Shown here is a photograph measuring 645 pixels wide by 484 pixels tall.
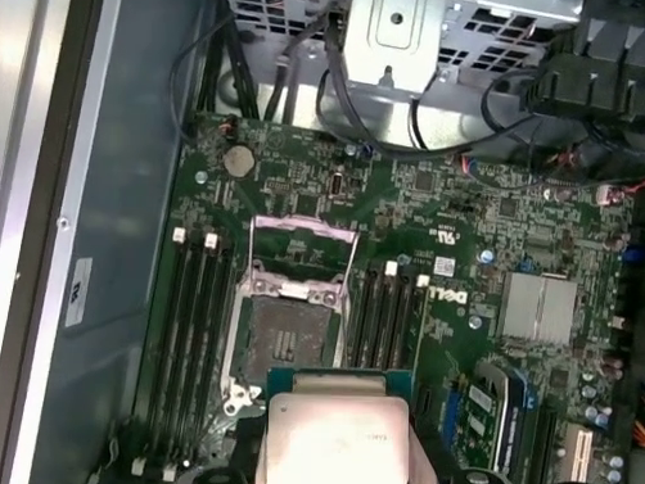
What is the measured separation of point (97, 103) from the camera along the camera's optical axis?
18.5cm

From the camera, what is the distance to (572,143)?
33.4cm

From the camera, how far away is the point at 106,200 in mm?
234

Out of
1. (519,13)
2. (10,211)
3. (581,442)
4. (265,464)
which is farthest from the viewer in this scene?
(10,211)

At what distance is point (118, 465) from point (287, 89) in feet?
0.884

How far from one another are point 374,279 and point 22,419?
0.689 feet

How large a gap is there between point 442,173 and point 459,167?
0.47 inches

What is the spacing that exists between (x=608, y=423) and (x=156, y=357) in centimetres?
29.8

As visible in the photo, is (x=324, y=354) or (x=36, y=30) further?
(x=36, y=30)

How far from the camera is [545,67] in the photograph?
0.278 m

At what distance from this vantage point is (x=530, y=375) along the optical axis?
1.112 ft

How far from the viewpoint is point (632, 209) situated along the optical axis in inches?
13.55

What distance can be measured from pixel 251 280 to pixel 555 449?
8.92 inches

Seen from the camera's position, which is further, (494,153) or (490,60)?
(494,153)

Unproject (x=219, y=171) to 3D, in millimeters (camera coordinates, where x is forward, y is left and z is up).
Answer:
(336, 69, 47)

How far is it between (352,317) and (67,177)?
0.203m

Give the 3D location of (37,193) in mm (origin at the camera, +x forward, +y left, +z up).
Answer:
(183, 104, 18)

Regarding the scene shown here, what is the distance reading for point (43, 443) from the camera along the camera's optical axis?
21.2 cm

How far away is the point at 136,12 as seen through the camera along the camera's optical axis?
229 mm

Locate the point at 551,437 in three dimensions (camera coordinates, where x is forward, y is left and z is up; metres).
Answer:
(0.330, -0.147, -0.125)

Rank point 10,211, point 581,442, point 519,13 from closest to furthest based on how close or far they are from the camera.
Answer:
point 519,13 → point 581,442 → point 10,211

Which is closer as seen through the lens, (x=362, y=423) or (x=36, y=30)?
(x=362, y=423)

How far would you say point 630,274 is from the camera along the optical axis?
33.7 centimetres
